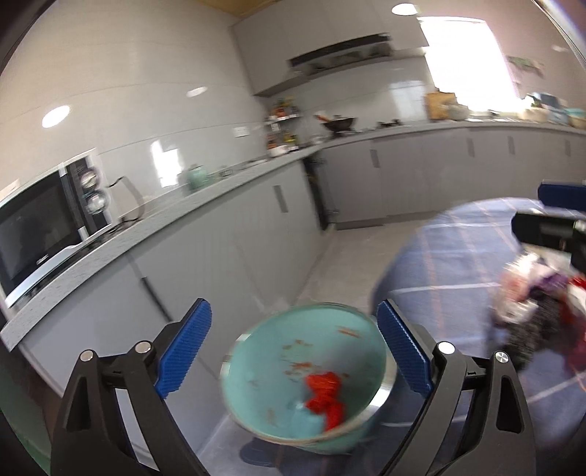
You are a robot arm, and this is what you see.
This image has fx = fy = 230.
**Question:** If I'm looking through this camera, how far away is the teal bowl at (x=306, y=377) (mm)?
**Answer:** about 386 millimeters

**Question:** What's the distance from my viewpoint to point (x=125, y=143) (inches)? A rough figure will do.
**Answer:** about 35 inches

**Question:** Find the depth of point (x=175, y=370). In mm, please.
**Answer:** about 70 millimeters

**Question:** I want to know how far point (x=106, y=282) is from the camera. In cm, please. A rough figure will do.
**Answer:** about 39 centimeters

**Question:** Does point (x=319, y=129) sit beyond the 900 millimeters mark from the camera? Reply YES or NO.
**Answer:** YES

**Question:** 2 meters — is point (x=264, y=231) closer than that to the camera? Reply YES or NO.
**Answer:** YES

